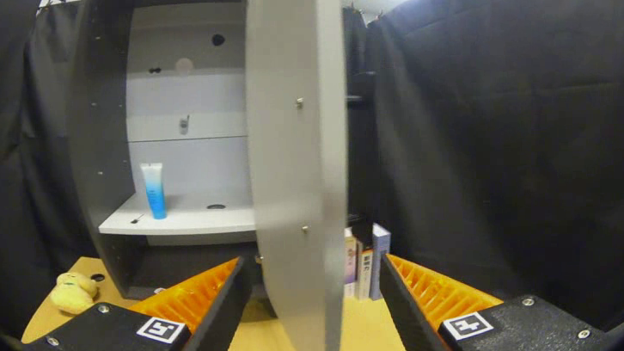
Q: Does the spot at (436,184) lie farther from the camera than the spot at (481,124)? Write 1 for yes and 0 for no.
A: 1
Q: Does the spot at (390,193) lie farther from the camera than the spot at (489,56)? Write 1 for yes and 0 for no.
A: 1
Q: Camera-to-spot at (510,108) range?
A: 669 millimeters.
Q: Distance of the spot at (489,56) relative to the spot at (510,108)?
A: 215 millimeters.
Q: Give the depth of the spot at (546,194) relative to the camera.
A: 589 millimeters.
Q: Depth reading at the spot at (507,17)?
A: 570 millimeters.
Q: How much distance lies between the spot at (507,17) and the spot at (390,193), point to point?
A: 975 millimeters.
